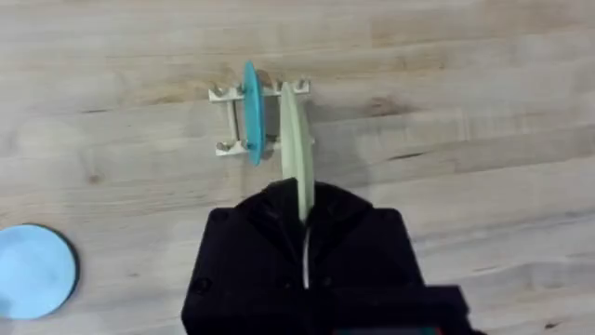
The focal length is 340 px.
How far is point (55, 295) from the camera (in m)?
0.417
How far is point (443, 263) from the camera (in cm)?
47.5
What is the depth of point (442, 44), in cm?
46.7
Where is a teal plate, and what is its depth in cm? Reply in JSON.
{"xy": [253, 87], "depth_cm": 34.0}
